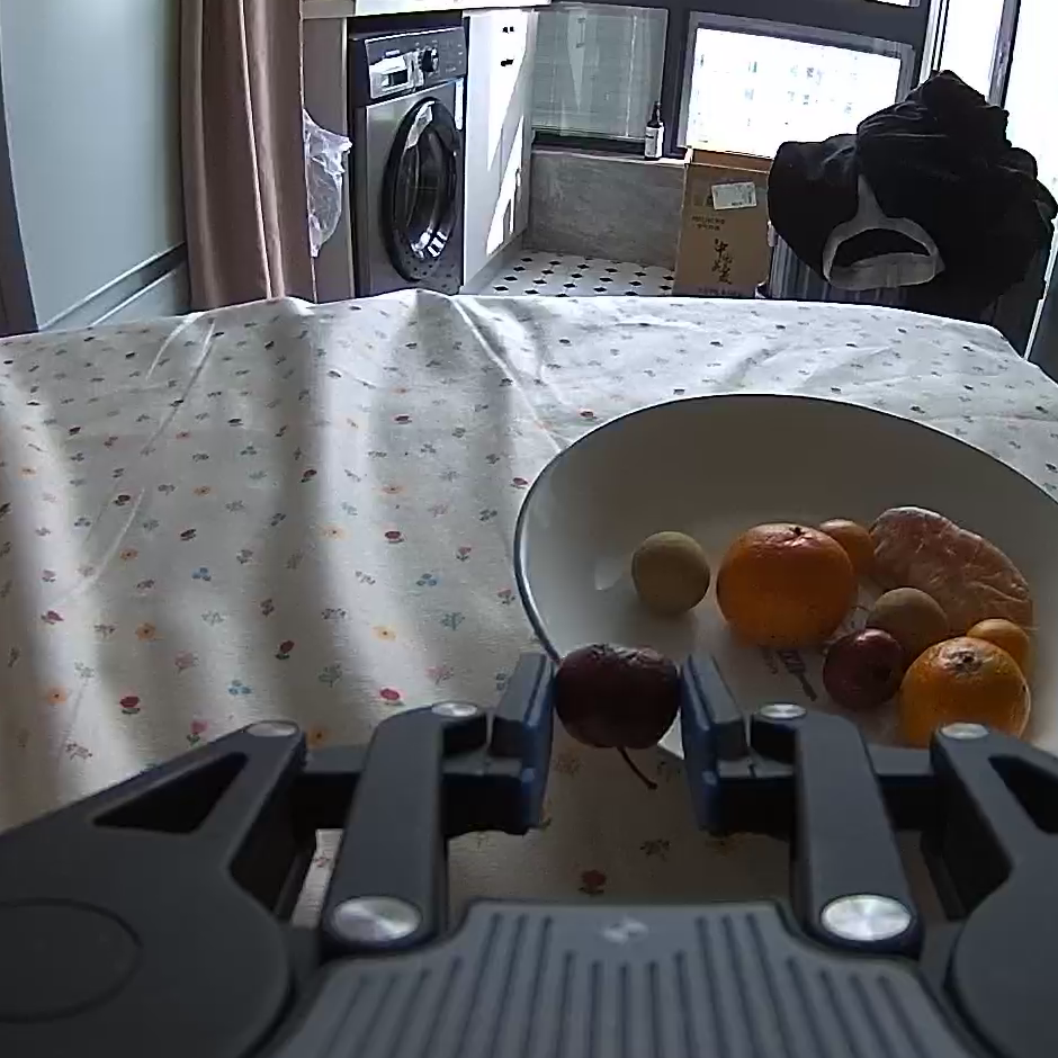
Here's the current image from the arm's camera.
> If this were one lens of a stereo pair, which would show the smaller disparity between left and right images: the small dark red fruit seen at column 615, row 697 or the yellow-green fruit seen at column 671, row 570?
the yellow-green fruit
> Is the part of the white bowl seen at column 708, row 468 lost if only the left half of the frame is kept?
yes
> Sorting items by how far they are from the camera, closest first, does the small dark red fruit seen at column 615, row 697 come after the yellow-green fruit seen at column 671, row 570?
no
